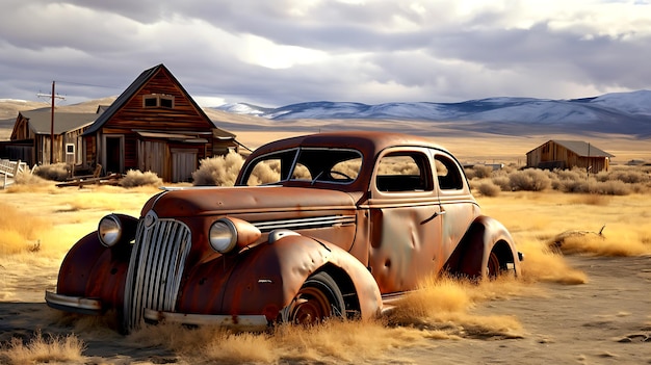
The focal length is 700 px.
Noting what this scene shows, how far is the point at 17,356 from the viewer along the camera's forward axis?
515cm

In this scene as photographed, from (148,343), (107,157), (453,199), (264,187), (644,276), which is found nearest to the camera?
(148,343)

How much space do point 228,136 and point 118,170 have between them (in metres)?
6.21

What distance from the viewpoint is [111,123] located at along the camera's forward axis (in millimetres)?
35469

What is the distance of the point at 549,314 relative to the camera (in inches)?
283

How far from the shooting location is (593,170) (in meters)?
54.0

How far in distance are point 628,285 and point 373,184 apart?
14.8 ft

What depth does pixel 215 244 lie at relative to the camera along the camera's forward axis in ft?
17.6

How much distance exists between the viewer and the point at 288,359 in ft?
17.0

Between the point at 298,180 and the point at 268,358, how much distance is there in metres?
2.44

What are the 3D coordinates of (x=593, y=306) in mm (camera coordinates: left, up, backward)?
(-2919, -1349, -7672)

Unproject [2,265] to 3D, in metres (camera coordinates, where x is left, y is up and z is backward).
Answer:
(4.78, -1.23, -10.42)

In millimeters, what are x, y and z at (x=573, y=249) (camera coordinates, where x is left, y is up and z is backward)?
(-4517, -1212, -12820)

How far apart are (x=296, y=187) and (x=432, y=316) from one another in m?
1.77

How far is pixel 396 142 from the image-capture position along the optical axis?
282 inches

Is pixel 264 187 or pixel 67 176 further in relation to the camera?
pixel 67 176

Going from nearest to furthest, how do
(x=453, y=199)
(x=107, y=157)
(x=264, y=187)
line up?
(x=264, y=187) < (x=453, y=199) < (x=107, y=157)

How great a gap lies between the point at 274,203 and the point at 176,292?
1092 millimetres

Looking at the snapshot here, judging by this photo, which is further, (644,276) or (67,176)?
(67,176)

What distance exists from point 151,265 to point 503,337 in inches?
121

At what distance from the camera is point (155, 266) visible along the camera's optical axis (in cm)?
559

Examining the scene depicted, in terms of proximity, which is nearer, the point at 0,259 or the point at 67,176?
the point at 0,259

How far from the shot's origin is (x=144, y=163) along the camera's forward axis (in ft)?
118
